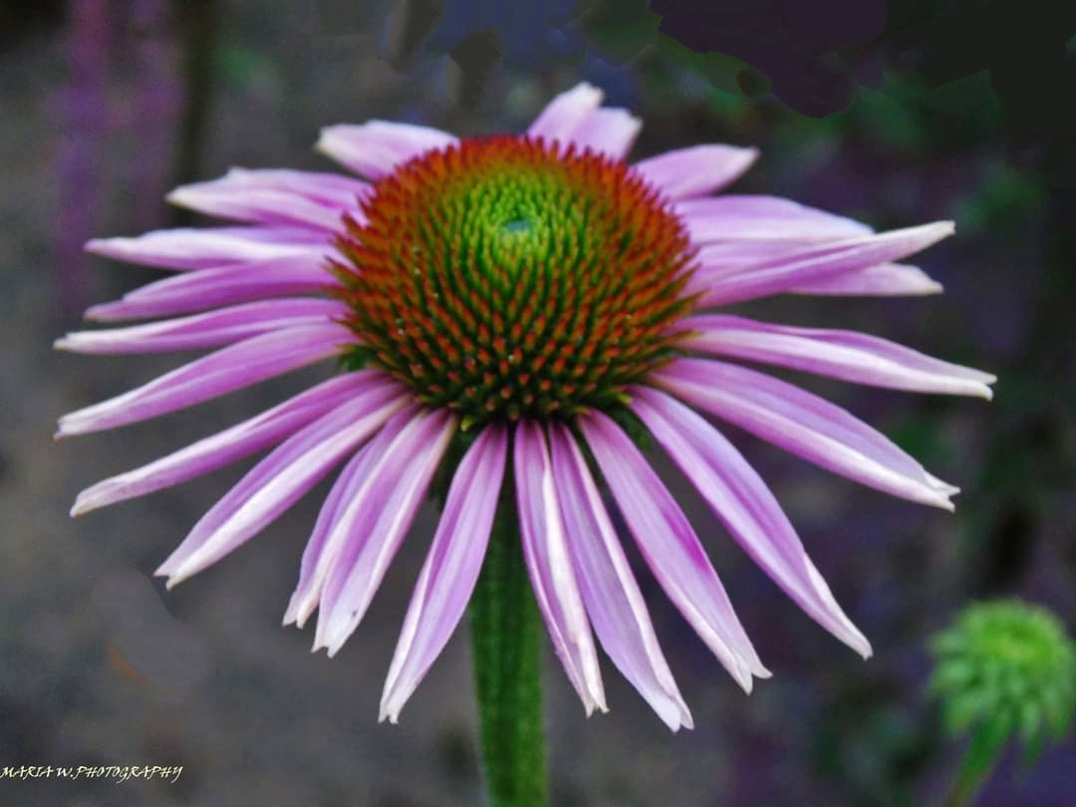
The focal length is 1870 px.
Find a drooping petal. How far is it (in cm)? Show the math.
Pixel: (232, 441)
Edge pixels: (71, 512), (388, 377)
Size in pixels = sqrt((388 - 71)**2 + (512 - 377)**2) = 345 px
True size ~ 3.4 cm
Depth = focal length * true size / size in pixels = 1870 * 3.4 / 345 = 18.4 cm
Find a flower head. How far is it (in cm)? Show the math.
Pixel: (516, 375)
Edge pixels: (58, 342), (987, 394)
Size in pixels = sqrt((987 - 58)**2 + (394 - 342)**2) = 930 px
True size ~ 9.6 cm
Depth = focal length * true size / size in pixels = 1870 * 9.6 / 930 = 19.3 cm
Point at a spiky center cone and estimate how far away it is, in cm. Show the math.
Pixel: (514, 279)
Edge pixels: (337, 276), (685, 282)
Size in pixels = sqrt((685 - 337)**2 + (282 - 276)**2) = 348 px
True size ~ 3.7 cm
Depth = focal length * true size / size in pixels = 1870 * 3.7 / 348 = 19.9 cm
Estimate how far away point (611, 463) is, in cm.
18.5
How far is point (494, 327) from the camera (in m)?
0.193
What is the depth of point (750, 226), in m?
0.213
